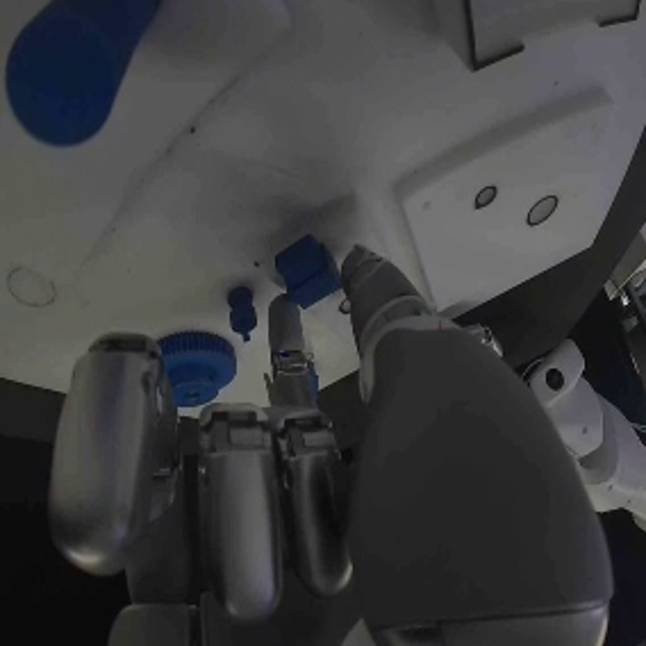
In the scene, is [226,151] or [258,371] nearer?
[226,151]

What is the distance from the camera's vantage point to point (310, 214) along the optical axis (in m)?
0.13

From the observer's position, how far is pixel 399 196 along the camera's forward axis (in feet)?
0.42

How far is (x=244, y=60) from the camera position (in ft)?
0.22

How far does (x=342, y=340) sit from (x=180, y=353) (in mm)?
117

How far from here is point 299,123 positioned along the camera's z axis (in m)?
0.10

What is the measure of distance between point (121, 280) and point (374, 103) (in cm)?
11.8

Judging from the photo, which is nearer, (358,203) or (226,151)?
(226,151)

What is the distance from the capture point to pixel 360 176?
4.73 inches

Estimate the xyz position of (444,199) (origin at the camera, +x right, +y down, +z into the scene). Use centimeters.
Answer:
(5.4, -4.6, 12.8)

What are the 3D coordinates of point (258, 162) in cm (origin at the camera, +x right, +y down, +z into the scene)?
(-2.4, -4.6, 10.4)

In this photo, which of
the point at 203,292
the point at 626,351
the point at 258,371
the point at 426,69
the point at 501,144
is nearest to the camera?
the point at 426,69

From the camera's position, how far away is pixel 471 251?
169mm

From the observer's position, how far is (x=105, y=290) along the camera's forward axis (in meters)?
0.12

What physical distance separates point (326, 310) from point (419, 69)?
0.370 ft

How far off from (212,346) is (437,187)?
136 mm

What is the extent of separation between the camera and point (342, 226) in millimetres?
140

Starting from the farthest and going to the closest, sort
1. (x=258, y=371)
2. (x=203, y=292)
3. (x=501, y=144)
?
(x=258, y=371)
(x=203, y=292)
(x=501, y=144)

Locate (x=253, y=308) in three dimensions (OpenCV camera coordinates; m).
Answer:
(-0.035, -0.006, 0.154)

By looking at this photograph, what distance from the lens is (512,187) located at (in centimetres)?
12.8

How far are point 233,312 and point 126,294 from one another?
0.174 feet

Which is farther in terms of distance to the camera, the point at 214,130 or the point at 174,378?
the point at 174,378

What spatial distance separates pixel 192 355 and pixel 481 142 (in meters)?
0.17
